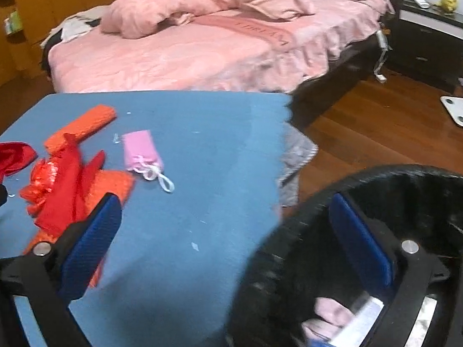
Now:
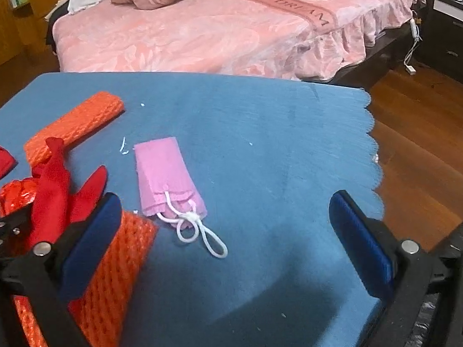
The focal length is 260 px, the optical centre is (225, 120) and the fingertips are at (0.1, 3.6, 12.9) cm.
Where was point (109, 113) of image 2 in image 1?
[106, 118]
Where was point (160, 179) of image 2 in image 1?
[137, 151]
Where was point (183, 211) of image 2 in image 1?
[149, 165]
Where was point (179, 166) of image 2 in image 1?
[150, 145]
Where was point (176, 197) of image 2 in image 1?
[146, 159]
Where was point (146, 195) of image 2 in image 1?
[128, 159]
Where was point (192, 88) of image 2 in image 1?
[163, 100]
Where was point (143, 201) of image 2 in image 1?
[126, 162]
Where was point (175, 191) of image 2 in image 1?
[146, 156]
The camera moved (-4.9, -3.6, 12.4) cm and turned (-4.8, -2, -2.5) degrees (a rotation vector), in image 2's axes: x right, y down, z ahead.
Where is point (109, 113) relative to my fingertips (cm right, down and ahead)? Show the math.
In image 1: (106, 118)
Lens distortion: small
Corrected for the turn = (106, 118) rotated by (4.8, 2, 2.5) degrees = (117, 91)
Disparity in y = 91 - 113 = -22 px
Pixels from centre = 91 - 120 = -29 px
Depth = (focal length * move down - pixels from centre * move ahead) / disparity = (260 * (-3.6) - (-29) * 12.4) / (-22) = (-936 - (-359.6)) / (-22) = -576.4 / (-22) = 26.2 cm
Right of the camera ≈ -12.6 cm
Down from the camera ≈ -0.8 cm
Offset = (right, down, depth) - fingertips = (-12.6, -0.8, 26.2) - (0.1, 3.6, 12.9) = (-12.7, -4.4, 13.3) cm
Would closing now pinch that exact spot? no
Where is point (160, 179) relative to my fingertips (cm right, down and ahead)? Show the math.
In image 1: (137, 151)
Lens distortion: small
Corrected for the turn = (137, 151) rotated by (4.8, 2, 2.5) degrees = (147, 125)
Disparity in y = 125 - 179 = -54 px
Pixels from centre = 125 - 120 = 5 px
Depth = (focal length * move down - pixels from centre * move ahead) / disparity = (260 * (-3.6) - 5 * 12.4) / (-54) = (-936 - 62) / (-54) = -998 / (-54) = 18.5 cm
Right of the camera ≈ -4.8 cm
Down from the camera ≈ 4.4 cm
Offset = (right, down, depth) - fingertips = (-4.8, 4.4, 18.5) - (0.1, 3.6, 12.9) = (-4.9, 0.8, 5.6) cm
Would closing now pinch that exact spot? no
